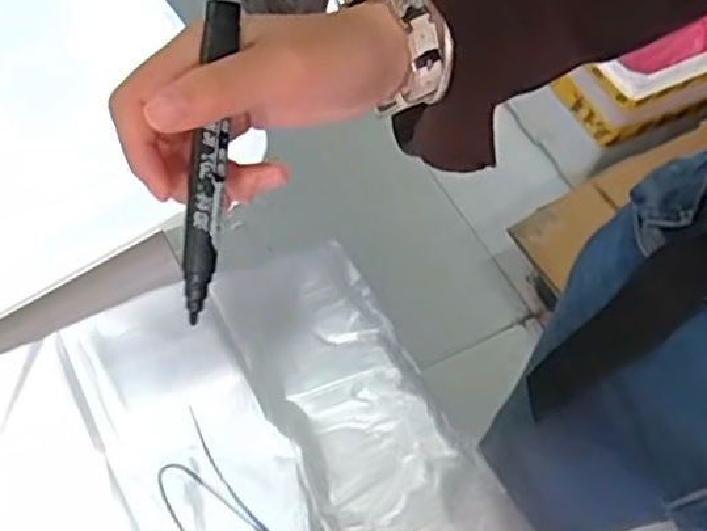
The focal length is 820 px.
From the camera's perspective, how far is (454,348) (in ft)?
4.994

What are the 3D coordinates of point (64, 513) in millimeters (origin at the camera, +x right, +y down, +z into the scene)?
(-154, 133, 428)

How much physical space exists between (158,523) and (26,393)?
105mm

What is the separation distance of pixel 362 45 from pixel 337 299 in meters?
0.242

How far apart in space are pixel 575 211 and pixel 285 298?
0.904 m

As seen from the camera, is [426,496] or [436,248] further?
[436,248]

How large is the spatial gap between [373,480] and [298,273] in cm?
14.0

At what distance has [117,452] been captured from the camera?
441mm

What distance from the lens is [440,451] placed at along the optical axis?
18.41 inches

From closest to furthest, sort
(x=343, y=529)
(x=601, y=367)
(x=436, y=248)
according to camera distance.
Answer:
(x=343, y=529)
(x=601, y=367)
(x=436, y=248)

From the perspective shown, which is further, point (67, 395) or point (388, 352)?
point (388, 352)

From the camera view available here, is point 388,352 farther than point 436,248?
No

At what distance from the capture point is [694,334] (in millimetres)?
432

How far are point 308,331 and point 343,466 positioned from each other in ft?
0.281

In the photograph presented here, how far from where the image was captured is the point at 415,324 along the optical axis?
59.68 inches

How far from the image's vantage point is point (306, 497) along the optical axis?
44.0 centimetres

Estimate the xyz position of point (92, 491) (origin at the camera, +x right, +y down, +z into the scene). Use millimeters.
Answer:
(-141, 121, 432)

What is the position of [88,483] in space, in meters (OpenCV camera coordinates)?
(-0.144, 0.118, 0.434)

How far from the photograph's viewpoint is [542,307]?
1.479 meters

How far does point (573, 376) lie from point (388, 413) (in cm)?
11.4

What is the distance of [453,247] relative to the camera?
1.521 meters

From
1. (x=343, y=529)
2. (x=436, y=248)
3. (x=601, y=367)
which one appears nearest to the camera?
(x=343, y=529)

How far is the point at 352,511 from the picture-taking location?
449mm
